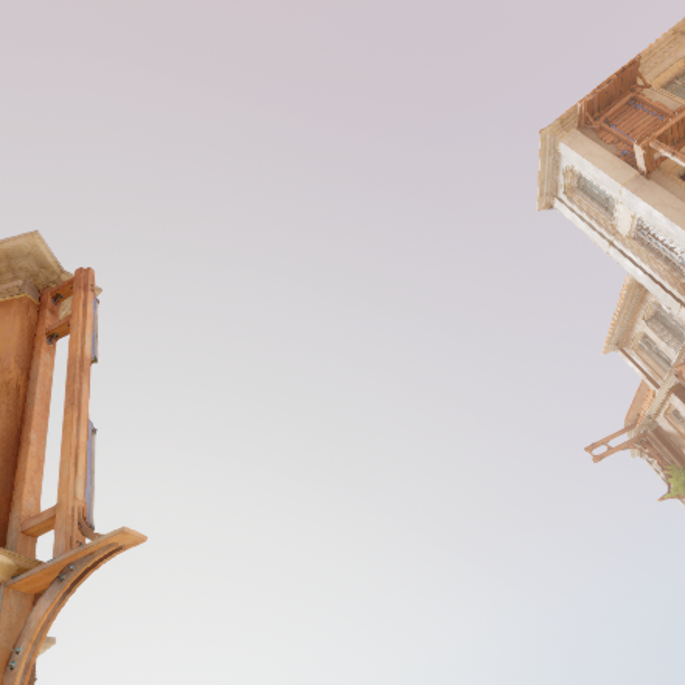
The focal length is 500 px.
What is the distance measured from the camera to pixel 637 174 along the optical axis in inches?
742

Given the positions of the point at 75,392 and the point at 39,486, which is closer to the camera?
the point at 39,486

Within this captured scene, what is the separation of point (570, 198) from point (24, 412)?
23.0 meters

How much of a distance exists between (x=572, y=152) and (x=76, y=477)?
2195 cm

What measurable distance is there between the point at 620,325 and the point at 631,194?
38.6ft

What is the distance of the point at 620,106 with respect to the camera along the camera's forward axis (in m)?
20.3

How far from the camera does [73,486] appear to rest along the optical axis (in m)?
4.55

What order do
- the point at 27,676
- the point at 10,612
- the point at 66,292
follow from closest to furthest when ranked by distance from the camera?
the point at 27,676, the point at 10,612, the point at 66,292

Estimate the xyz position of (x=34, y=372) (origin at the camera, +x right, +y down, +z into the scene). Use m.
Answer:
(-3.78, 0.38, 5.79)

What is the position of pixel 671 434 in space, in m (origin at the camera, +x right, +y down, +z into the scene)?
(17.00, 4.94, 27.05)

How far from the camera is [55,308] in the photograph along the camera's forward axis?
6.78 metres

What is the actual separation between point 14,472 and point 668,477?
31.8 metres

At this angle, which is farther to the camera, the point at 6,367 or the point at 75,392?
the point at 6,367

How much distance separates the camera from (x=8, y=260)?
6.71m

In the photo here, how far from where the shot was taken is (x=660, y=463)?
28.5 meters

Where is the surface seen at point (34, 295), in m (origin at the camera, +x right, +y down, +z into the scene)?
(-4.46, -0.65, 6.90)

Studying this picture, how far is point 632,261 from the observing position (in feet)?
66.1

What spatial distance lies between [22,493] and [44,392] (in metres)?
1.43

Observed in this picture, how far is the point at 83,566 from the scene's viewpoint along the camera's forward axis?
397cm

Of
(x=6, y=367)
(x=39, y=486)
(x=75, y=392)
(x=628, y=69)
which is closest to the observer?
(x=39, y=486)

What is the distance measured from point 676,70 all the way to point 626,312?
1166cm

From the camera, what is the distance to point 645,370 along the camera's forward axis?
92.3 ft
